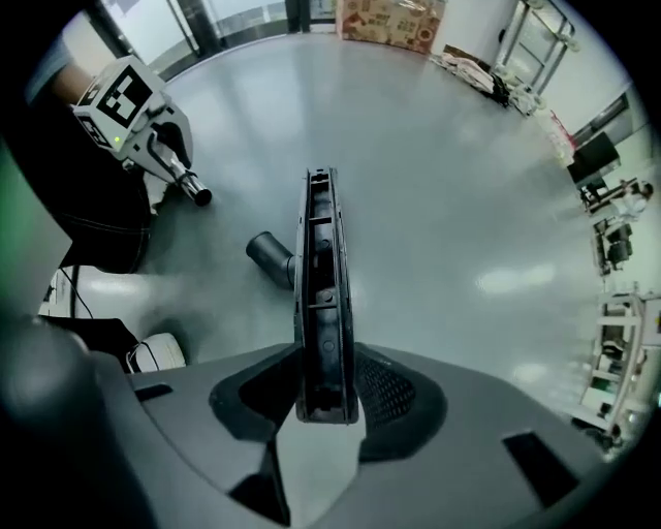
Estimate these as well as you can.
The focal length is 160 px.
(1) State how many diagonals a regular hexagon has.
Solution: A regular hexagon has nine diagonals.
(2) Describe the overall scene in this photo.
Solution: A wide, fisheye-style view shows an indoor space with a smooth, shiny grey floor. A gripper in the foreground holds a long, dark vacuum-style nozzle, and on the left a person is holding another device with a black-and-white square marker on it. Around the edges are a patterned cardboard box, metal frames and assorted equipment.
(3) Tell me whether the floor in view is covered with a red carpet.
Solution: No, the floor is smooth, shiny and grey.
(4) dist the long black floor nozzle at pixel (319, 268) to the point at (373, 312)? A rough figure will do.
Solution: About 13 centimetres apart.
